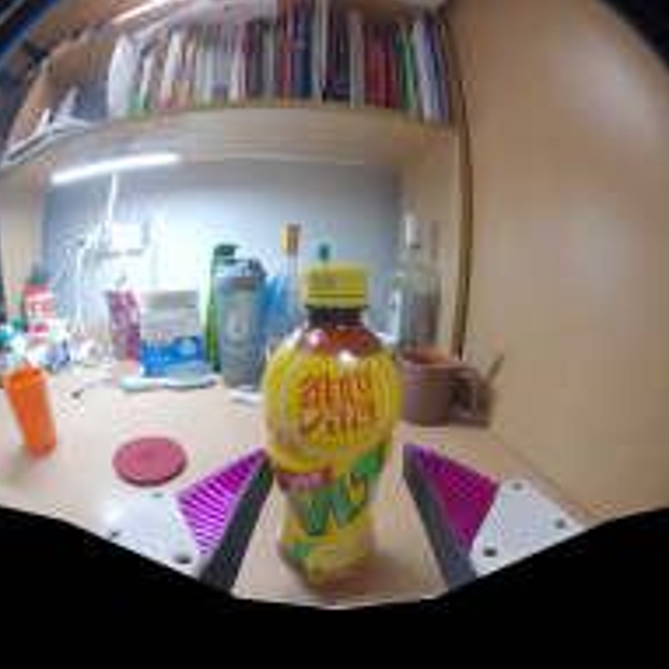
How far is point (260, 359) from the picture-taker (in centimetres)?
53.3

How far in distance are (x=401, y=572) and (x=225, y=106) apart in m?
0.59

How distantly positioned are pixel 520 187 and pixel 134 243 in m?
0.88

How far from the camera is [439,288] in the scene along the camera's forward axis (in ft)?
1.69

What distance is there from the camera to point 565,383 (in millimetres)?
270

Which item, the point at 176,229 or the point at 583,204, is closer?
the point at 583,204

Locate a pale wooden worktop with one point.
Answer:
(103, 509)

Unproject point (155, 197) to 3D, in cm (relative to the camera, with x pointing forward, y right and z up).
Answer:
(66.7, -48.9, 37.0)

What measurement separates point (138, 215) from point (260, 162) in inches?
14.62

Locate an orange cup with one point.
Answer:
(29, 408)

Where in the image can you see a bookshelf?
(278, 64)

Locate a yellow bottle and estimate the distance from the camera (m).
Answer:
(330, 432), 0.111 m

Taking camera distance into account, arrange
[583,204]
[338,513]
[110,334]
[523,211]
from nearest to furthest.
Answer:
[338,513] < [583,204] < [523,211] < [110,334]

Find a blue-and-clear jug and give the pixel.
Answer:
(243, 320)

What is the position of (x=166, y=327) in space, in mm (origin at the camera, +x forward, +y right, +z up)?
(513, -316, 12)

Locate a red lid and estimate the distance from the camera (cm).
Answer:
(152, 460), 26.9 cm

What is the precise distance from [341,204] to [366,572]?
2.623 ft

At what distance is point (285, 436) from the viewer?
0.12 m

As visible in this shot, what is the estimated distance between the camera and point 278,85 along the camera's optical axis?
14.70 inches

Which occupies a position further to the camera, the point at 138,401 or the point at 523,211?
the point at 138,401

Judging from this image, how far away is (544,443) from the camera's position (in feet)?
0.95

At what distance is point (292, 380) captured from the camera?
11.4 cm

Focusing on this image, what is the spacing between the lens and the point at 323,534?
12.9 centimetres
